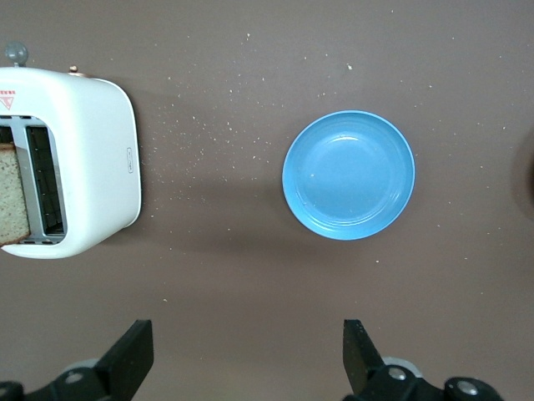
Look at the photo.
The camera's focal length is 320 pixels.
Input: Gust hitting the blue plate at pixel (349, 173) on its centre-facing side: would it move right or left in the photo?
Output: Right
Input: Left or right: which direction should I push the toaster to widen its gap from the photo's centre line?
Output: Left
